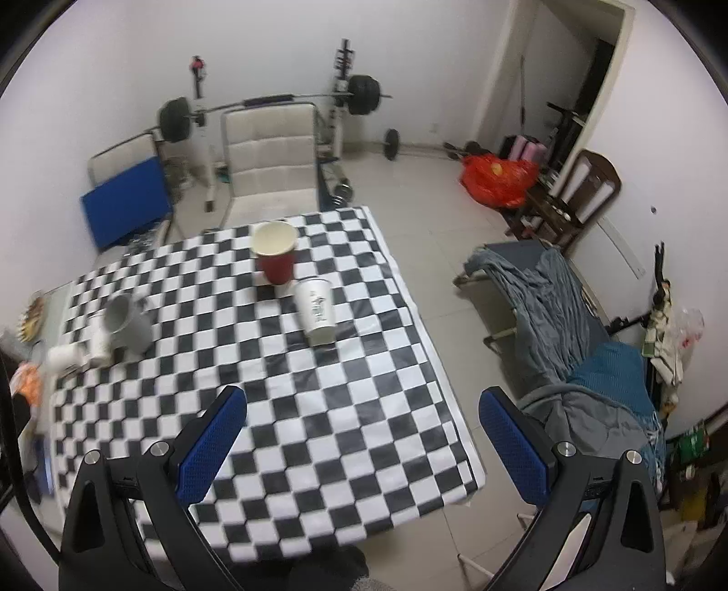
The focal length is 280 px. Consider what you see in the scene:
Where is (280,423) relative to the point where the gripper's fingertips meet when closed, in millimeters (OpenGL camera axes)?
(-136, -153, -295)

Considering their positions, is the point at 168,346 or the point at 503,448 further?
the point at 168,346

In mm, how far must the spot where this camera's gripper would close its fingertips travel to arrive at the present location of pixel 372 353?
386

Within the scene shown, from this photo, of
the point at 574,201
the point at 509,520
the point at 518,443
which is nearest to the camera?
the point at 518,443

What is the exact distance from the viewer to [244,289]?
55.3 cm

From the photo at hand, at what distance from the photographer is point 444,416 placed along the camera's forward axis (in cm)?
46.0

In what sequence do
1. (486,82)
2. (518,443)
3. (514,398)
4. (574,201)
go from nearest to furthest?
(518,443)
(514,398)
(574,201)
(486,82)

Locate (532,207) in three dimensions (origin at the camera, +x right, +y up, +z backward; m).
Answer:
(1.337, 0.795, -1.806)

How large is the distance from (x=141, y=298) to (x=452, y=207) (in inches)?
84.44

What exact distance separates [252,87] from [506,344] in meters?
2.515

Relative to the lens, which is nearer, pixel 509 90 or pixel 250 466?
pixel 250 466

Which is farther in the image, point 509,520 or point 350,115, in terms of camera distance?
point 350,115

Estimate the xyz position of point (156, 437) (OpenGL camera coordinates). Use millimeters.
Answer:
(-371, -232, -367)

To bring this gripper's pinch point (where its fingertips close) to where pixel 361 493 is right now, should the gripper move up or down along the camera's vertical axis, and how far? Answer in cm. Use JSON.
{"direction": "down", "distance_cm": 25.6}

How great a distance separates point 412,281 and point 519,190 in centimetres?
132.3

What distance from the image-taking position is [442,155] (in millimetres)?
2598

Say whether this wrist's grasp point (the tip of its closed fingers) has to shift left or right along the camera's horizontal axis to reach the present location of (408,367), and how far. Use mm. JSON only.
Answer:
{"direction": "right", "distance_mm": 86}

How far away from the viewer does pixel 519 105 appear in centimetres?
211.7

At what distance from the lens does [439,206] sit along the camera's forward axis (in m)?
2.053

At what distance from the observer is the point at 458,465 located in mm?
413

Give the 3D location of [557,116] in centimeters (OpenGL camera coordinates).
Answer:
(246.8, 243.5, -224.7)

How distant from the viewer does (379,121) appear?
85.84 inches

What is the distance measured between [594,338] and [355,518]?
1624mm

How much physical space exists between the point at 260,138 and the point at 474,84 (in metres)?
2.333

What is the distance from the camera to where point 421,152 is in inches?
100.15

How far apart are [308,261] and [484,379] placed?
3.681 feet

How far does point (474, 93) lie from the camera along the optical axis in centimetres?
203.1
